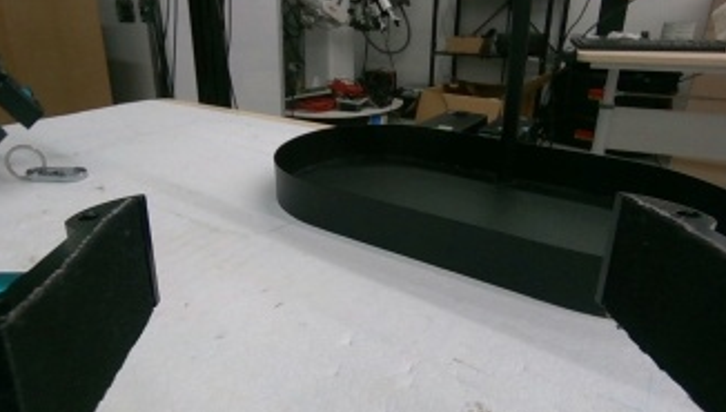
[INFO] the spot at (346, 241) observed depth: 286 millimetres
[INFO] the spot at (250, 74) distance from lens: 2701 millimetres
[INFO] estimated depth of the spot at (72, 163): 419 millimetres
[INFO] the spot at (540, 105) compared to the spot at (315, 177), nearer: The spot at (315, 177)
